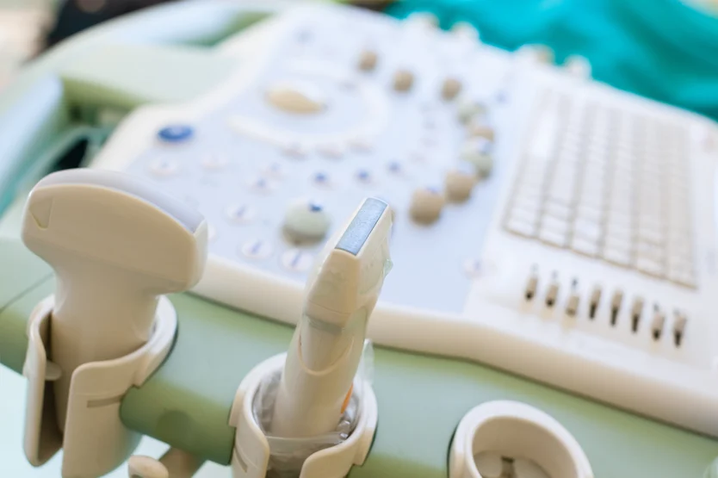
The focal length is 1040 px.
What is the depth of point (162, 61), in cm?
103.4
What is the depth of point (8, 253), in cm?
78.2
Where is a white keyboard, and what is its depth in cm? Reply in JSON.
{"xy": [607, 186], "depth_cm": 99.2}
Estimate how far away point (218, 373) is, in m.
0.731
